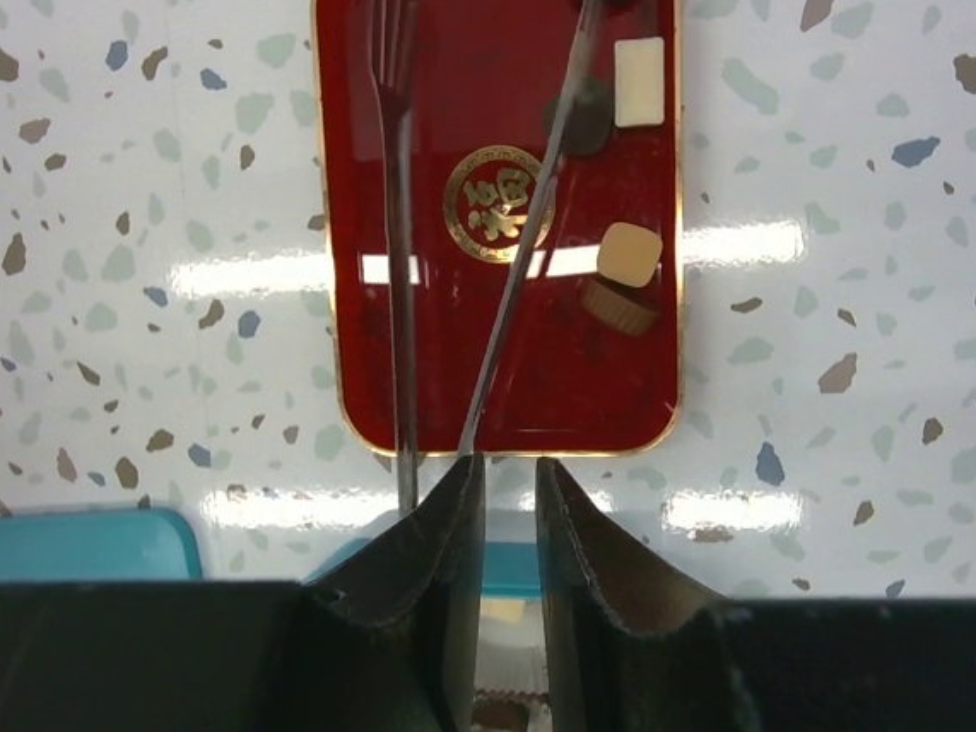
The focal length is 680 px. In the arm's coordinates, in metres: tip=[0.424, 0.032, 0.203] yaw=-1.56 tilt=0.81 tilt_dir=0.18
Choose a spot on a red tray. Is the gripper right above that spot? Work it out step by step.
Red tray: at (578, 389)
Where the gripper would land: (578, 398)
Error right in the picture ≈ 0.000 m
Error up in the picture ≈ 0.004 m
Picture right, in the arm's axes = (cos(yaw), sin(yaw)) = (cos(-1.56), sin(-1.56)) = (0.011, -1.000)
Picture up, in the arm's axes = (-sin(yaw), cos(yaw)) = (1.000, 0.011)
Move = error right × picture right + error up × picture up = 0.000 × (0.011, -1.000) + 0.004 × (1.000, 0.011) = (0.004, 0.000) m
New position = tip + move = (0.424, 0.032) + (0.004, 0.000) = (0.428, 0.032) m
Length of the move = √(0.004² + 0.000²) = 0.004 m
Lined up (within 0.02 m)? 0.004 < 0.02, so yes
